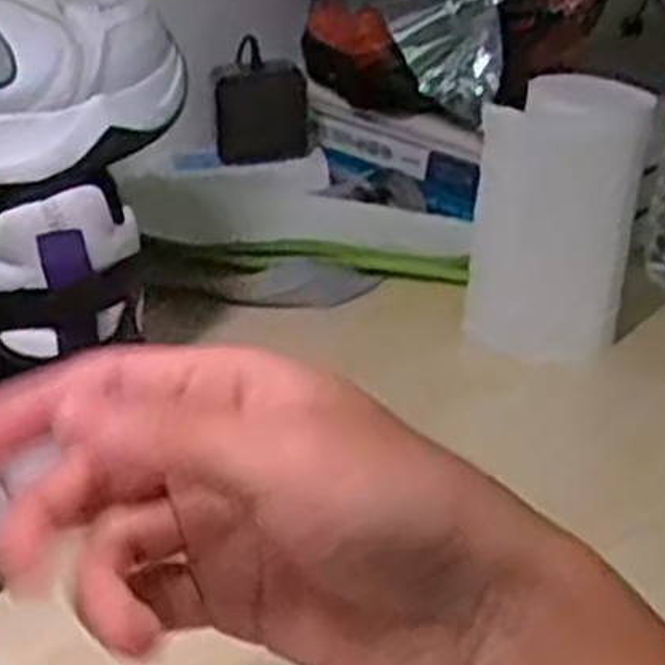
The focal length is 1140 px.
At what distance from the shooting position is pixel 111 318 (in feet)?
1.568

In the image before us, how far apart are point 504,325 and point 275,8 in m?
0.406

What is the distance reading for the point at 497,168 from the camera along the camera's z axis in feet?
1.992

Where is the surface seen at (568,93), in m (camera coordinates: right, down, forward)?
(0.122, -0.124, 0.596)

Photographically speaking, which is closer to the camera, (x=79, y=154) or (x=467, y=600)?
(x=467, y=600)

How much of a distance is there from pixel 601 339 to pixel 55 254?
32.9cm

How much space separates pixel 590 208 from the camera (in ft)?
1.988

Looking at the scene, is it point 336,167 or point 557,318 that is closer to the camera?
point 557,318

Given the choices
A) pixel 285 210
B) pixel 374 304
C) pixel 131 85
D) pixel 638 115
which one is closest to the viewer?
pixel 131 85

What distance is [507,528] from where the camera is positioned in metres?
0.286

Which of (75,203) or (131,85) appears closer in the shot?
(75,203)

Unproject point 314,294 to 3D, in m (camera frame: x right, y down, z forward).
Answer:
(-0.011, -0.022, 0.677)

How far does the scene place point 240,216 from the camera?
2.449 ft

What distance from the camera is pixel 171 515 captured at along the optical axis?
1.025 feet

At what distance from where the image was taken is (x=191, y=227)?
75.5 centimetres

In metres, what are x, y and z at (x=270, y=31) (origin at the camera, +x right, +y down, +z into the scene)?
(-0.050, -0.243, 0.914)

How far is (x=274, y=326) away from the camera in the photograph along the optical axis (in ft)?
2.233

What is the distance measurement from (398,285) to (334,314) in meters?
0.042

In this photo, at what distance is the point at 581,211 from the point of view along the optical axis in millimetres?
607

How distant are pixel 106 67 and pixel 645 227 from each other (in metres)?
0.382

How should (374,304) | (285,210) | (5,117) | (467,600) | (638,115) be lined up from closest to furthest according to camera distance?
(467,600) < (5,117) < (638,115) < (374,304) < (285,210)

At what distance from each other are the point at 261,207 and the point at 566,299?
22.2 cm

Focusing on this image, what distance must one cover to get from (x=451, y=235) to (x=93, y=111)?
1.009ft
